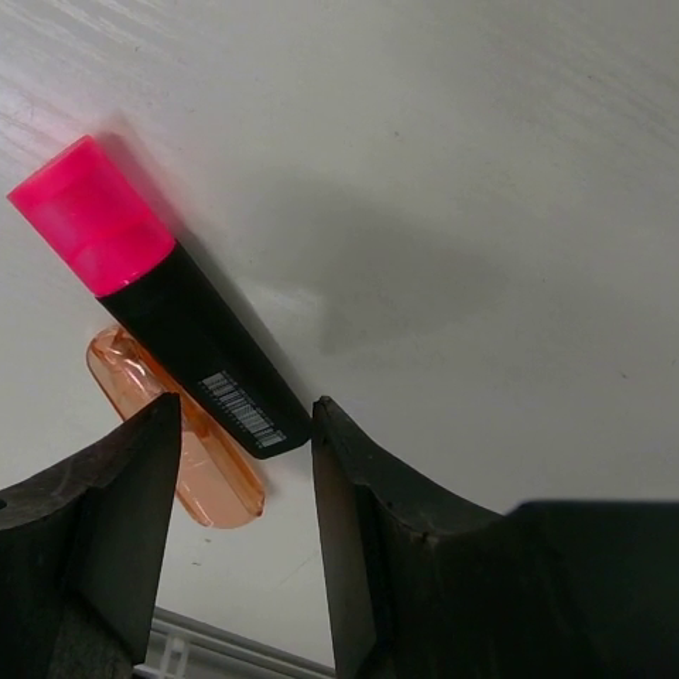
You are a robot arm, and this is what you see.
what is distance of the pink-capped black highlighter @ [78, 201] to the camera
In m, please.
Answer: 0.125 m
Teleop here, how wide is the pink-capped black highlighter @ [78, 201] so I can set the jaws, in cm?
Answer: 2.5 cm
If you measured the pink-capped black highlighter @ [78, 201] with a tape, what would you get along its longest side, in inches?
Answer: 4.0 in
